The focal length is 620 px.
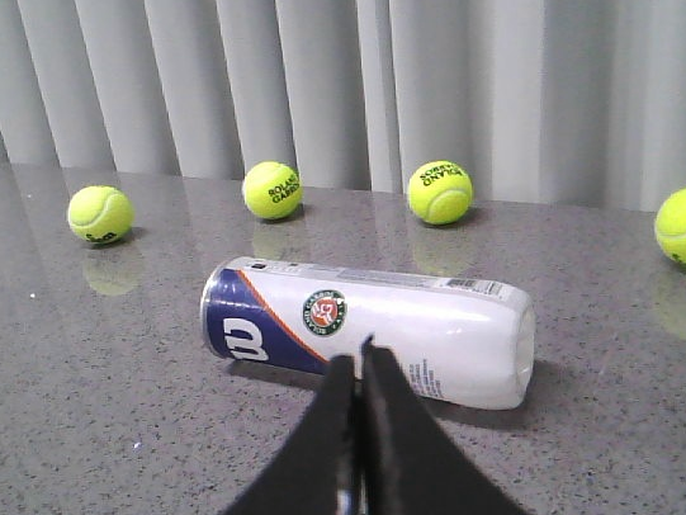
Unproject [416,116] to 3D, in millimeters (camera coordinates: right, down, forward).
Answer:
(86, -166, 724)

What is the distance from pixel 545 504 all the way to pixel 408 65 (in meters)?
0.517

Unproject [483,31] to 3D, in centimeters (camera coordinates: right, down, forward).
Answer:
(15.2, -24.4, 66.2)

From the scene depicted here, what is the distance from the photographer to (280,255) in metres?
0.629

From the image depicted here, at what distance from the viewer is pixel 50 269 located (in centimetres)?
66.6

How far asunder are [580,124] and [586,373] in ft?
1.138

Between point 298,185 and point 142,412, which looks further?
point 298,185

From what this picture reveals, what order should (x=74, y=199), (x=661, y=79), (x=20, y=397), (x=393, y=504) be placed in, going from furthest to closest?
1. (x=74, y=199)
2. (x=661, y=79)
3. (x=20, y=397)
4. (x=393, y=504)

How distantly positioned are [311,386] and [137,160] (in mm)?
715

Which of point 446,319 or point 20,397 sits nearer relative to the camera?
point 446,319

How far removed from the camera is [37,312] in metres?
0.571

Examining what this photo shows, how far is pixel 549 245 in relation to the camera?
579mm

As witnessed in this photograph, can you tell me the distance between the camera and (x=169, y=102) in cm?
92.2

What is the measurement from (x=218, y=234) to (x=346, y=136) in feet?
0.725

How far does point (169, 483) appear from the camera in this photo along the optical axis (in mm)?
350

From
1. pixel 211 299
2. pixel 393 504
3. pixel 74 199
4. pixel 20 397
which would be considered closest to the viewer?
pixel 393 504

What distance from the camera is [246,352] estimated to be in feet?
1.333

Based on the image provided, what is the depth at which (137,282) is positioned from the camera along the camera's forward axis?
0.609m

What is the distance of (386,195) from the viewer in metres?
0.773

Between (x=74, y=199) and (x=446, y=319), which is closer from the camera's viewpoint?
(x=446, y=319)

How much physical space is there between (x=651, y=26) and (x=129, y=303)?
55.0cm

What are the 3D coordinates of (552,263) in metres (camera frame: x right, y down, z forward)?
(0.183, 0.005, 0.545)

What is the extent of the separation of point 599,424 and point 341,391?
303 mm
